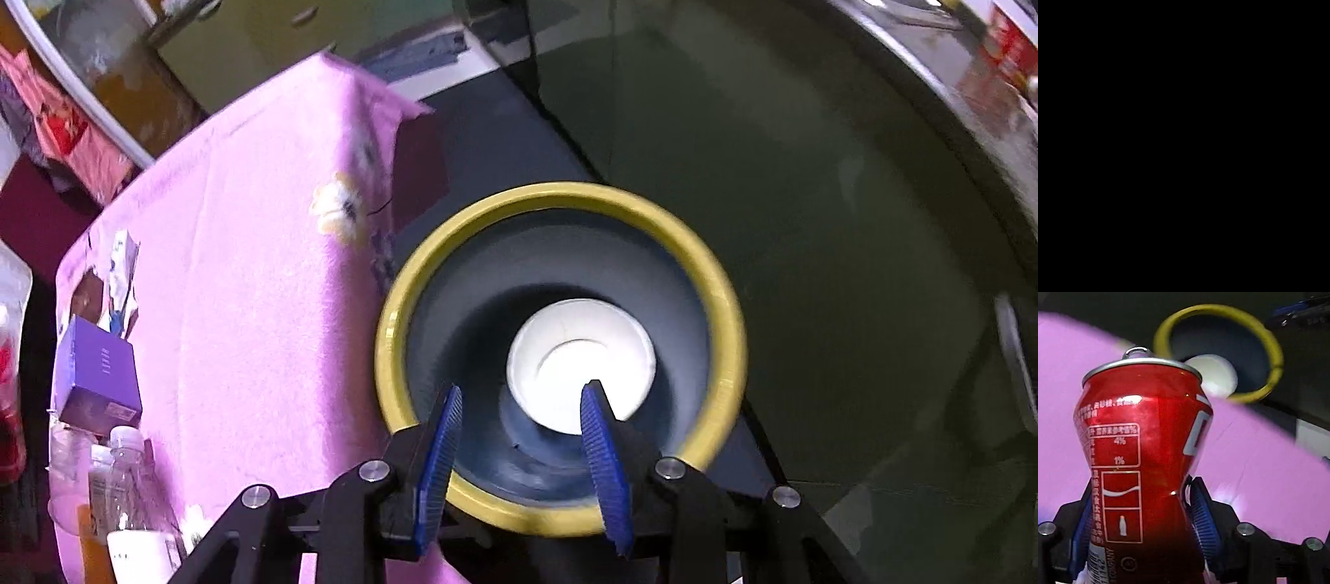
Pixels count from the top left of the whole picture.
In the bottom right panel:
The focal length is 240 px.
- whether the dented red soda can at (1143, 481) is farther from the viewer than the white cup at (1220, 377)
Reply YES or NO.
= NO.
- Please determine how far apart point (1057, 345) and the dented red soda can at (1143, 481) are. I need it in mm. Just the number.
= 338
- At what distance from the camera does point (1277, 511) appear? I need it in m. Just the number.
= 0.278
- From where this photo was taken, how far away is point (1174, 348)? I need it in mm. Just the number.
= 493
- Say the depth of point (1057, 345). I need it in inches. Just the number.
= 12.5
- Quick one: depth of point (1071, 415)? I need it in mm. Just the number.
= 287
